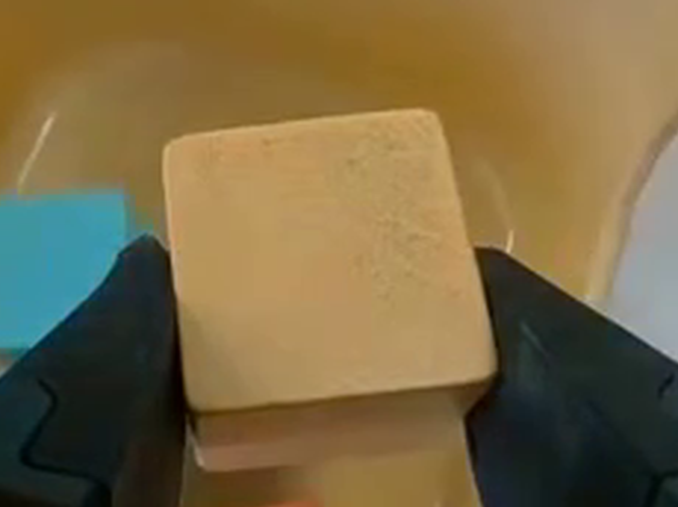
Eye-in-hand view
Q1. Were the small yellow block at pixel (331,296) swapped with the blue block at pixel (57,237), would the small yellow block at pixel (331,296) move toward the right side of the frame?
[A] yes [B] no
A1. [B] no

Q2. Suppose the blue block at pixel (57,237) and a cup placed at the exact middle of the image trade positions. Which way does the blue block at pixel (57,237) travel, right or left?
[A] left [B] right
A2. [B] right

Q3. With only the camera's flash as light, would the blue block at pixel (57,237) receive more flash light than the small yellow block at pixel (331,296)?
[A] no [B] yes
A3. [A] no

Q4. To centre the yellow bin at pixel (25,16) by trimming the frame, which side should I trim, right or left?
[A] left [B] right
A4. [B] right

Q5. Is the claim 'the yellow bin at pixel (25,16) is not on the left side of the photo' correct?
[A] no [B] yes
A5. [A] no

